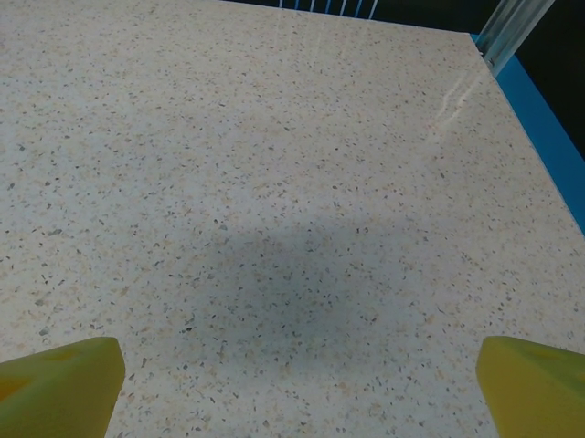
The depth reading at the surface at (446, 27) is 45.2 cm.
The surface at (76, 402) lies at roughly 7.7 cm from the camera.
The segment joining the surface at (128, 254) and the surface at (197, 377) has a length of 8.6 cm.
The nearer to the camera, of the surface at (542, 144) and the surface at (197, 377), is the surface at (197, 377).
